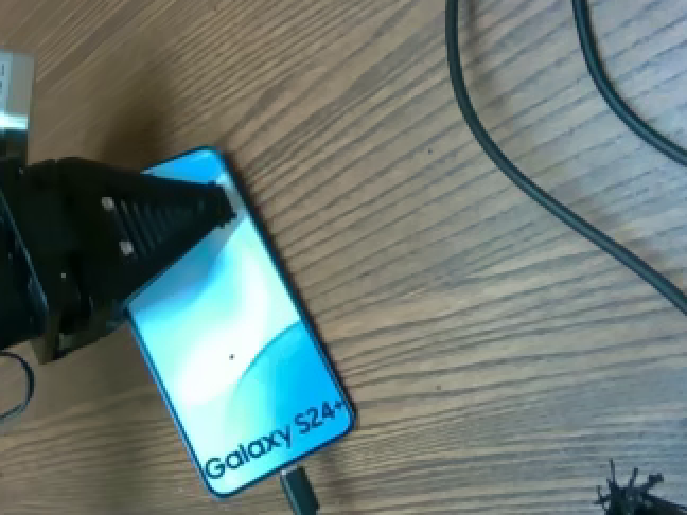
In camera coordinates, the point at (632, 7) has a depth of 10 inches.
From where the picture was taken, the point at (236, 113) is about 14 inches away.
The real-world distance between the point at (632, 7) and the point at (507, 397) is approximately 6 inches.
The image puts the point at (461, 369) at a depth of 12 inches.
Of the point at (660, 170) and the point at (221, 75), the one with the larger depth is the point at (221, 75).
The point at (507, 397) appears at a camera distance of 11 inches.
